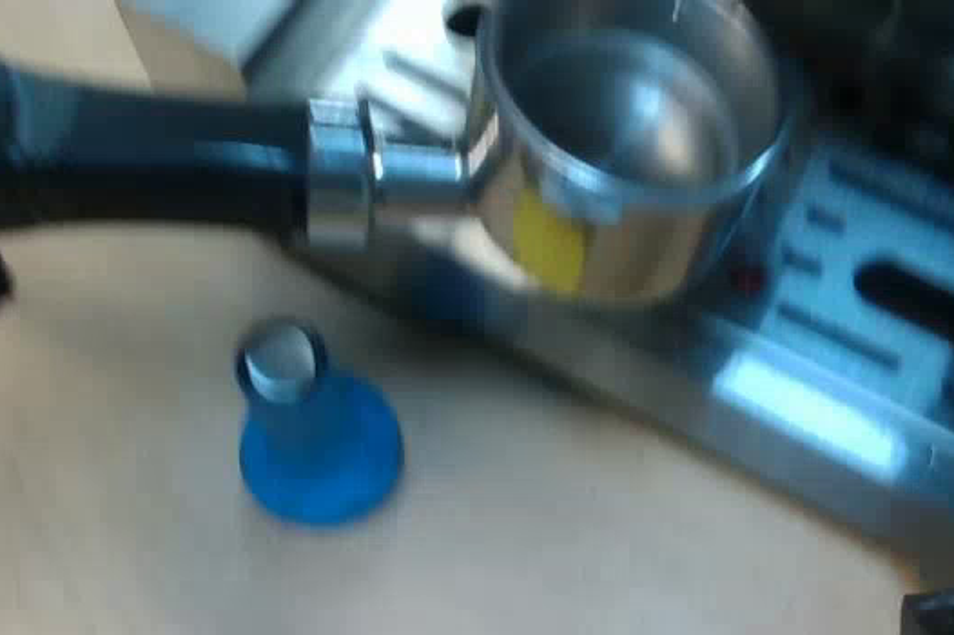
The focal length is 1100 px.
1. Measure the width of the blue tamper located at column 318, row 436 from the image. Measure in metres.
0.047 m
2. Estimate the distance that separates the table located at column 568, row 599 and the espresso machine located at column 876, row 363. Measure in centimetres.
11.4 cm
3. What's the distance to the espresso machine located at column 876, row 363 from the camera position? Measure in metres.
0.305 m
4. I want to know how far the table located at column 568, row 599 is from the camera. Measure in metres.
0.341 m
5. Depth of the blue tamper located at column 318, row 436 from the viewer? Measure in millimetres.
314 mm
